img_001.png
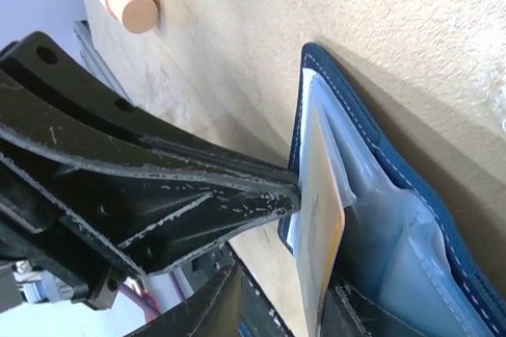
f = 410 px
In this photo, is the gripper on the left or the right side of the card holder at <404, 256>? left
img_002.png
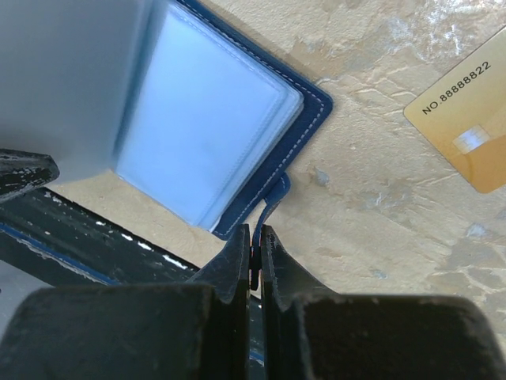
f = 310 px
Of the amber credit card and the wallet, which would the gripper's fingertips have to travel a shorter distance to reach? wallet
